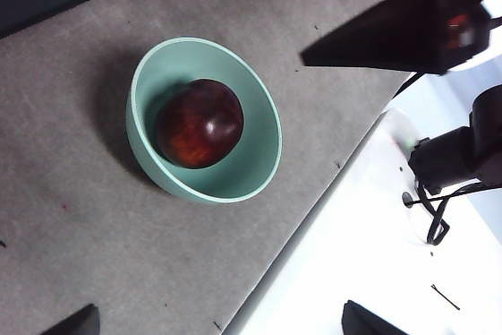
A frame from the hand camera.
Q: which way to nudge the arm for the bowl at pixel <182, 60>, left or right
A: Left, as far as I can tell.
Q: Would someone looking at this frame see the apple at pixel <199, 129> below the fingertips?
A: No.
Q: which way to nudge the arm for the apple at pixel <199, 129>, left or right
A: Left, as far as I can tell.
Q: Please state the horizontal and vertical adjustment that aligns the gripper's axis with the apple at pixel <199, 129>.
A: Shift 1.7 cm left and 2.8 cm up.
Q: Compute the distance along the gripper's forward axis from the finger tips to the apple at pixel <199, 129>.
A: The apple at pixel <199, 129>: 17.9 cm.
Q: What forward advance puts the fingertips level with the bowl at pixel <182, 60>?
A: Looks like 22.4 cm.
